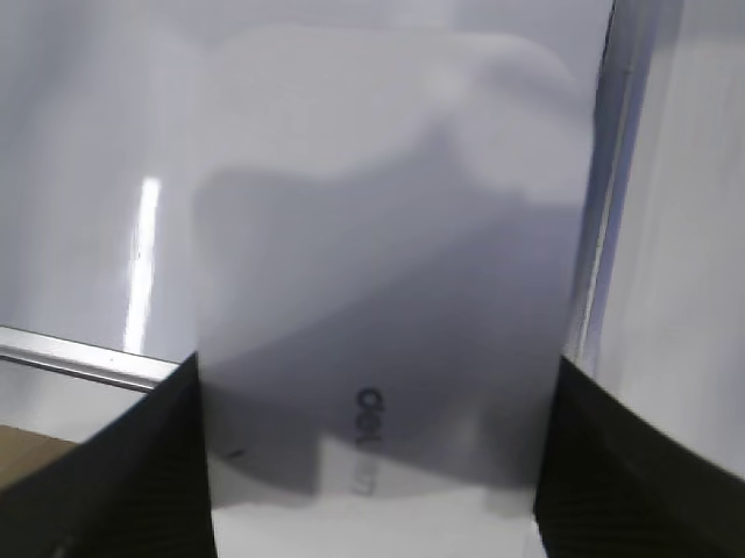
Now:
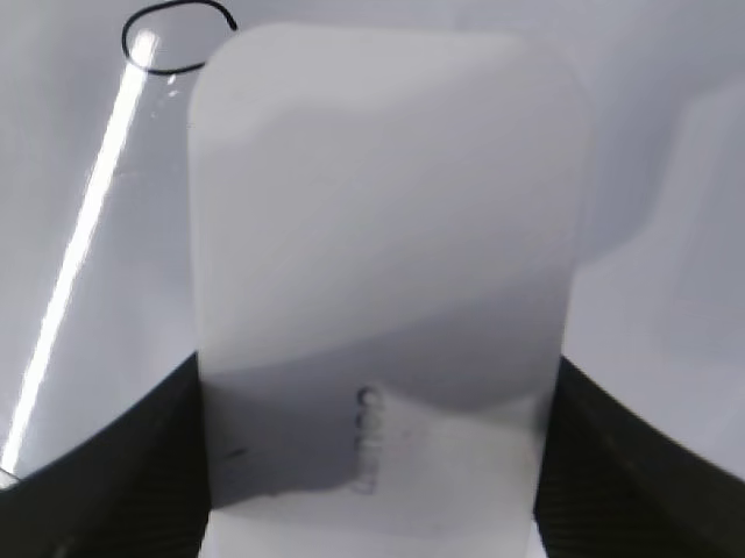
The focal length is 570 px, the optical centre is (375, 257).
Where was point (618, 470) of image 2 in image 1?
on the gripper
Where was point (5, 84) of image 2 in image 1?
out of view
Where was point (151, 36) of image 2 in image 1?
out of view
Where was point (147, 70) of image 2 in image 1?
out of view
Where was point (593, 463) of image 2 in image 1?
on the gripper
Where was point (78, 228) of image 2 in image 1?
out of view
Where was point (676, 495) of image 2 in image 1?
on the gripper
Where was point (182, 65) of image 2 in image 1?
out of view
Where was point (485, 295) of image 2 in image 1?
out of view
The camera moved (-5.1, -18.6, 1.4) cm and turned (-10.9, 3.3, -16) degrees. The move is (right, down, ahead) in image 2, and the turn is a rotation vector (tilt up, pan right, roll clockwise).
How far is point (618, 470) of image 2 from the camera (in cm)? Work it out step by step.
In image 1: it moves with the camera, so can't triangulate
Depth ≈ 7.5 cm
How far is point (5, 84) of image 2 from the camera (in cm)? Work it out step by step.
In image 1: out of view, so can't triangulate
Depth ≈ 25.8 cm
